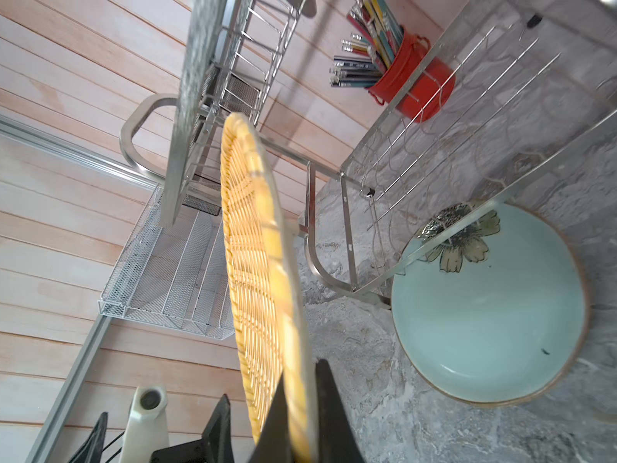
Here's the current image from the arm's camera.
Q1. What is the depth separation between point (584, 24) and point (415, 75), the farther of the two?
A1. 4.3 in.

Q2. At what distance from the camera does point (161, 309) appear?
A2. 24.4 in.

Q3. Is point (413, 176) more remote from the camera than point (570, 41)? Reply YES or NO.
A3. YES.

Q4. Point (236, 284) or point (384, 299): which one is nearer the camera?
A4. Point (236, 284).

